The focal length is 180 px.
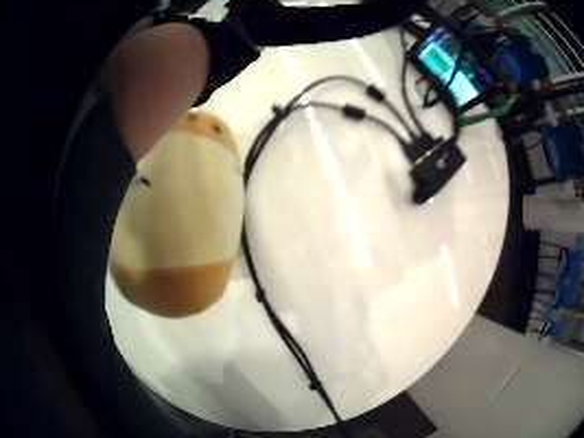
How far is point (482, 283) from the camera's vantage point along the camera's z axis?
174 millimetres

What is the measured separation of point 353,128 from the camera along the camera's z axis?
0.161 meters

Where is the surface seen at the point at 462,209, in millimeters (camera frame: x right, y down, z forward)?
(238, -14, 173)

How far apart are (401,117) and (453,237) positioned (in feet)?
0.577

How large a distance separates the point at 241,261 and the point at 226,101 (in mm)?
155

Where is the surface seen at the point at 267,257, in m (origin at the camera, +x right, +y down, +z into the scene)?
(-0.021, 0.032, 0.153)

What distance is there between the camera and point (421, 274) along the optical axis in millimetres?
163

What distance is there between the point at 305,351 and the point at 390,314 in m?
0.101

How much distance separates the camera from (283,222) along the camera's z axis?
154 millimetres

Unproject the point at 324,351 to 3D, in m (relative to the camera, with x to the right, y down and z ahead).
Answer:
(0.026, 0.138, 0.152)

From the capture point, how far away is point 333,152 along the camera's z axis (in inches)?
6.25

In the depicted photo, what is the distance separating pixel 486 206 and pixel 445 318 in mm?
212

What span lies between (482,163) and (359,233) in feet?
0.981

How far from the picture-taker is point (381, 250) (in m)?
0.160

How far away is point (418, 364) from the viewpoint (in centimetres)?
15.6

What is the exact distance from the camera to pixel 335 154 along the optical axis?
15.9 cm

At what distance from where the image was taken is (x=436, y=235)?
167 mm

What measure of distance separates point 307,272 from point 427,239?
0.474 ft
